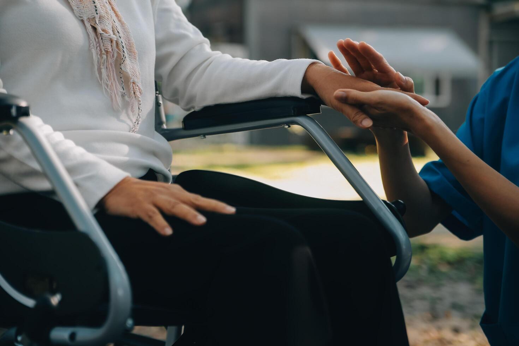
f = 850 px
### how far away is the point at (191, 253) from the camera in this shot
Answer in inches. Return JSON.
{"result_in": 42.2}

### Would you say the black padded armrest near (250, 111) sits under 100 in away from the camera? Return JSON.
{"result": true}

### Depth-wise, the point at (262, 265) or the point at (63, 10): which comes first? Return JSON.
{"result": "point at (262, 265)"}

